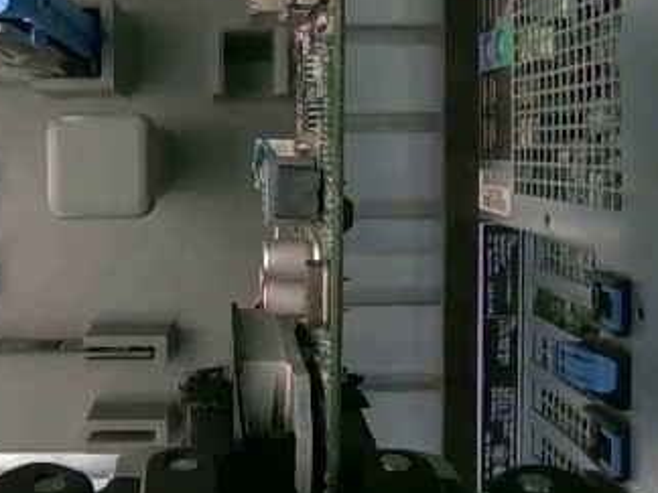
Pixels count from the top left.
Pixel (x=151, y=191) — depth, in metres?
0.218 metres
In three-dimensional space, how far apart are pixel (x=451, y=398) and pixel (x=151, y=191), in metres?
0.204 metres
how far away is pixel (x=193, y=479) from the camera in this shot
[metres]
0.104 metres
How far back from the lens is pixel (x=500, y=179), in metres?
0.329 metres
nearer the camera? pixel (x=451, y=398) or pixel (x=216, y=388)
pixel (x=216, y=388)
distance from camera to pixel (x=173, y=80), in metres?
0.346 metres
In this picture, how far from the camera is pixel (x=382, y=175), in metres?
0.367 metres
